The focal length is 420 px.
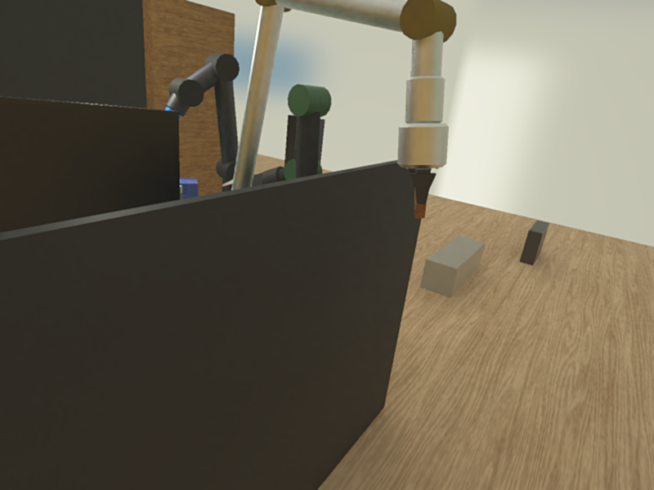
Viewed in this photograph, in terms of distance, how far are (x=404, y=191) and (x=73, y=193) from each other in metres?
0.825

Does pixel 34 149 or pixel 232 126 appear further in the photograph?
pixel 232 126

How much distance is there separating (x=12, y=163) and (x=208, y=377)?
1.721 feet

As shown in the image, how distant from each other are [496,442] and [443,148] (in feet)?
4.723

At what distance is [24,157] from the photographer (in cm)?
76.1

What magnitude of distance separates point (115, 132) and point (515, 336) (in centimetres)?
224.3

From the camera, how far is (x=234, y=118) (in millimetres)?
1430

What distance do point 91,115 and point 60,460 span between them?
22.51 inches

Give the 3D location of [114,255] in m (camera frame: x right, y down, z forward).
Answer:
(-0.255, 0.012, 0.503)

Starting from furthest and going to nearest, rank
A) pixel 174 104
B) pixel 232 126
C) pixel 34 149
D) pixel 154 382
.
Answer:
pixel 232 126 > pixel 174 104 > pixel 34 149 > pixel 154 382

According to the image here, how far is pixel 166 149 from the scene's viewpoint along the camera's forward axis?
2.724 feet

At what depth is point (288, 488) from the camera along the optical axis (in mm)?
1131

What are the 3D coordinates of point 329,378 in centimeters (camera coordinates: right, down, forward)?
(0.8, 36.8, 115.4)

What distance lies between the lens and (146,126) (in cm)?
80.4

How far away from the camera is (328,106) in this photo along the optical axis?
3.511ft

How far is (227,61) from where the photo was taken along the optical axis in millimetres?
1334

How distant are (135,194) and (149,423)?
44.2cm

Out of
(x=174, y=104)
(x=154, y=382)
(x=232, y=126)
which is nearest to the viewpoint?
(x=154, y=382)

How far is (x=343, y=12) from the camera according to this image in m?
0.617

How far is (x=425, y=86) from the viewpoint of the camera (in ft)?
1.788

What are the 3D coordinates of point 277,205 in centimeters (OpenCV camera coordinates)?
(-8.7, -7.0, 74.1)
